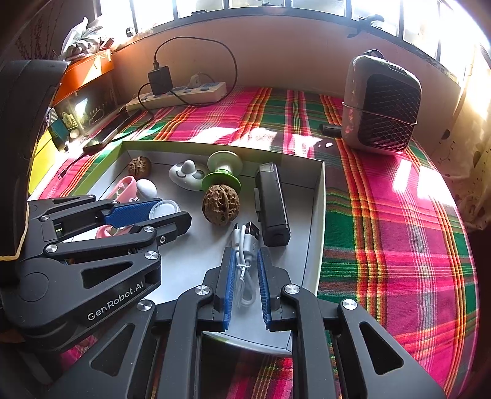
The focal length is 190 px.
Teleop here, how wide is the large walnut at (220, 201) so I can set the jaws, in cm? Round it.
3
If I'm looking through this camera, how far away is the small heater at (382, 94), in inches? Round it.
6
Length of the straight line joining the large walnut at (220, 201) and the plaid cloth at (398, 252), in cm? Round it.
17
